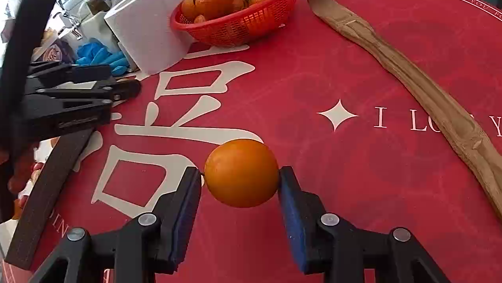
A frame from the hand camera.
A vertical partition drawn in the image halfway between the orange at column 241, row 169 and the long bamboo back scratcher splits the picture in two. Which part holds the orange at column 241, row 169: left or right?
left
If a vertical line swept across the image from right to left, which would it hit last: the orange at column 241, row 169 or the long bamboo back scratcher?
the orange
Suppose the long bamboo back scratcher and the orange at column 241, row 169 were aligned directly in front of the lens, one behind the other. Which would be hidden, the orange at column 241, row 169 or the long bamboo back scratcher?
the long bamboo back scratcher
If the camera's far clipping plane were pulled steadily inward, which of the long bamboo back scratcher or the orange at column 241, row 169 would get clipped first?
the long bamboo back scratcher
